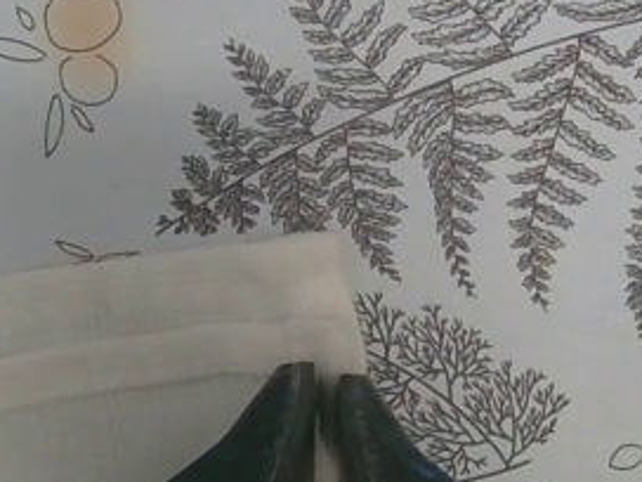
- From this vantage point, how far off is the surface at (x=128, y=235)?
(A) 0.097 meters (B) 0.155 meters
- (B)
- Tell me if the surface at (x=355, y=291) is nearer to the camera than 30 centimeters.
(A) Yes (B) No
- (A)
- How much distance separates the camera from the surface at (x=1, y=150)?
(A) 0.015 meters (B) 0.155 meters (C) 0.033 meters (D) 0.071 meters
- (B)
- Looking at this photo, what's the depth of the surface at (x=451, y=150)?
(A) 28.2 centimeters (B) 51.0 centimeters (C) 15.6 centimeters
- (C)
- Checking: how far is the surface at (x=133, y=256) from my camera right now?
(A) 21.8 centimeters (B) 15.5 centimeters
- (B)
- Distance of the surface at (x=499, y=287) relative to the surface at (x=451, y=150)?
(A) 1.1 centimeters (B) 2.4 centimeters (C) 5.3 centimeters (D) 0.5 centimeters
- (B)
